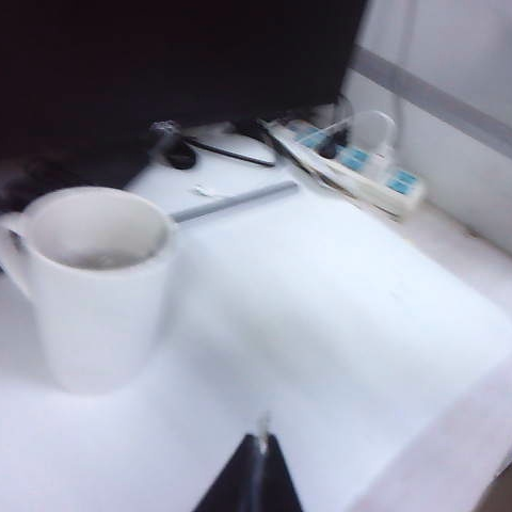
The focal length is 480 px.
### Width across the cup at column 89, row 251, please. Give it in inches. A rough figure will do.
4 in

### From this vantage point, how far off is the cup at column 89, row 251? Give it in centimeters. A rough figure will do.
33 cm

